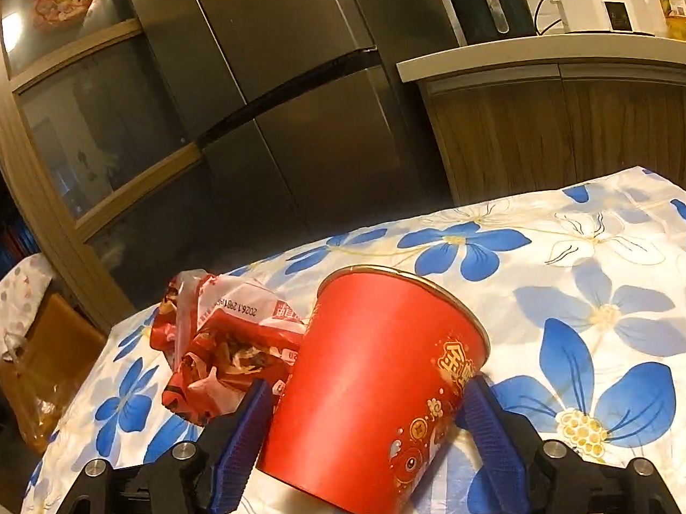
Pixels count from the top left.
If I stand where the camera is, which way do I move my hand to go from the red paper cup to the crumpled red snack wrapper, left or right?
Left
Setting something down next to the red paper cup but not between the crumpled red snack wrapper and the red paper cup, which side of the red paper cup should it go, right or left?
Right
